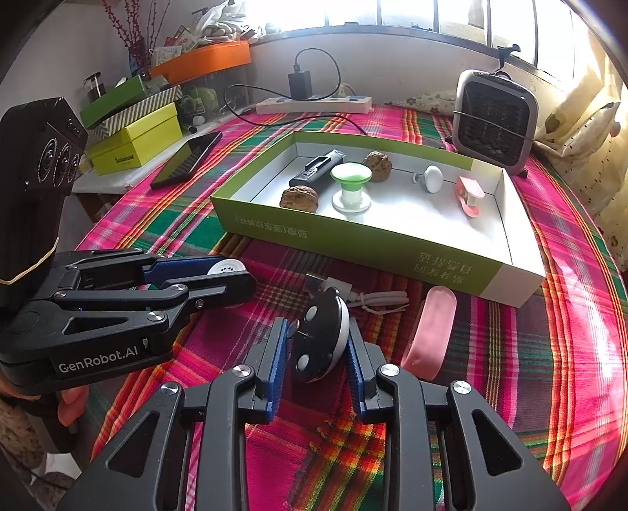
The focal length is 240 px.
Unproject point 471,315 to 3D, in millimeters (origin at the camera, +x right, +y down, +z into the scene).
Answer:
(100, 33, 125)

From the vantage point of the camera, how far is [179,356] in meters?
0.125

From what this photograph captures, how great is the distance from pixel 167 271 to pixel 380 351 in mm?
126

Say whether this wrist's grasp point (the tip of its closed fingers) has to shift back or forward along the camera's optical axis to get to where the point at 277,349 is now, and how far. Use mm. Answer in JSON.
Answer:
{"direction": "back", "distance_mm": 36}

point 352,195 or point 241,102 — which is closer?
point 352,195

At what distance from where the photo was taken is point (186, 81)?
0.414 meters

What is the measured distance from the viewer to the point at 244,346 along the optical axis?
12.8cm

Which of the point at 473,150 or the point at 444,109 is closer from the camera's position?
the point at 473,150

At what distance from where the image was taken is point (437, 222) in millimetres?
178

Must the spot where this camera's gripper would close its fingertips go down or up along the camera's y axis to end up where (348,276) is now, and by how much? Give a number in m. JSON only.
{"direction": "up", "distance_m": 0.028}

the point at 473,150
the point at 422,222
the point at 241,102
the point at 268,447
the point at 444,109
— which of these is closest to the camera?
the point at 268,447

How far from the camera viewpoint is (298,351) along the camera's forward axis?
0.364 feet

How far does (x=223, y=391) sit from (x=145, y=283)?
0.102 meters

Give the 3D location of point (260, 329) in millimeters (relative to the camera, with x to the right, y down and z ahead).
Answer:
(-30, 38, 135)

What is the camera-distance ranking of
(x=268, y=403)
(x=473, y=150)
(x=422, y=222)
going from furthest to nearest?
(x=473, y=150), (x=422, y=222), (x=268, y=403)

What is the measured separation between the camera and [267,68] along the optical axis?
51.7cm

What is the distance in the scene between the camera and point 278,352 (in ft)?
0.299

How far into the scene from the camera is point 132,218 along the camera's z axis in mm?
242

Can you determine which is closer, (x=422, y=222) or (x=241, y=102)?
(x=422, y=222)

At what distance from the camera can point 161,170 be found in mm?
301

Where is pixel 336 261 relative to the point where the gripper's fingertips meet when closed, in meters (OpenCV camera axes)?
(0.015, -0.038, 0.034)

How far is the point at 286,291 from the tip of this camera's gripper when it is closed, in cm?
3.4

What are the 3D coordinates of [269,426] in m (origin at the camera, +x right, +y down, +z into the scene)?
(-0.021, 0.080, 0.098)

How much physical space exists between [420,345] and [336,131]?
0.330 meters

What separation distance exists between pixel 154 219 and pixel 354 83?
0.559 m

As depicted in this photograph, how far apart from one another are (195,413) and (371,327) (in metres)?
0.100

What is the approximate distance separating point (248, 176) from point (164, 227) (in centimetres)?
10.6
